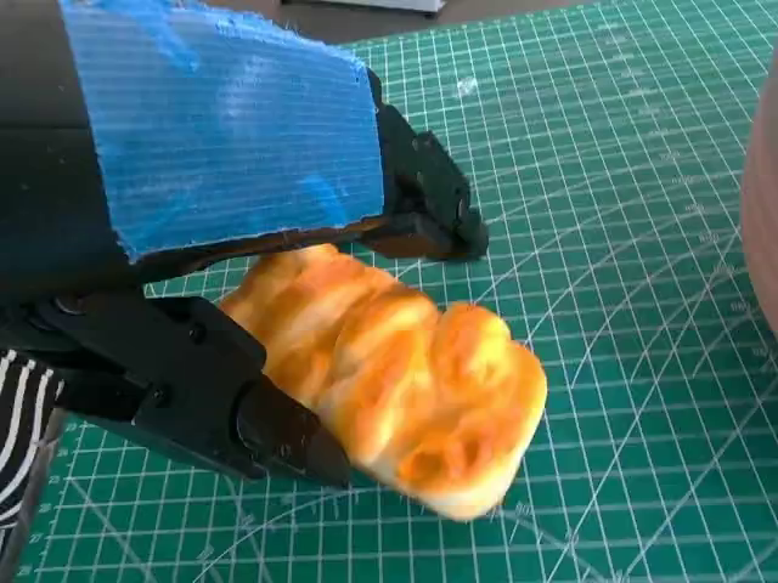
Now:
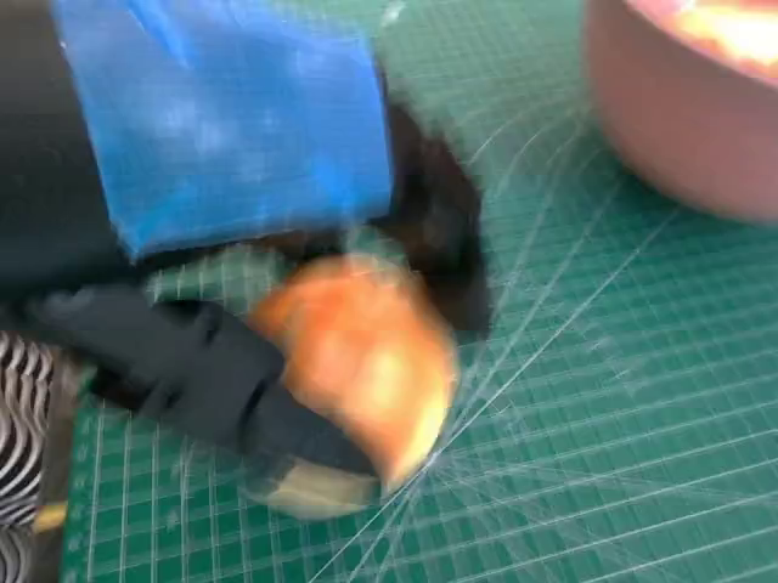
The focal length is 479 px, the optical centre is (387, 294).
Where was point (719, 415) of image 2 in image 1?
out of view
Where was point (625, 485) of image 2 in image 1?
out of view
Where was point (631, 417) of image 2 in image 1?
out of view
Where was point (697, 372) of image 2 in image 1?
out of view
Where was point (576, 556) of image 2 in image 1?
out of view
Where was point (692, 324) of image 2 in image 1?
out of view
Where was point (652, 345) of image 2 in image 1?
out of view
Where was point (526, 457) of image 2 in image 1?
out of view
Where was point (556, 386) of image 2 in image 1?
out of view
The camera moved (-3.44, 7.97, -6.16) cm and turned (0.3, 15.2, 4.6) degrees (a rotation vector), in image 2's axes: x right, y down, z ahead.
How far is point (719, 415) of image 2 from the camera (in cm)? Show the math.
Match in image 1: out of view, so can't triangulate
Estimated depth: about 17.5 cm
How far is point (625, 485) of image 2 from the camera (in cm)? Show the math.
Match in image 1: out of view, so can't triangulate
Estimated depth: about 16.1 cm
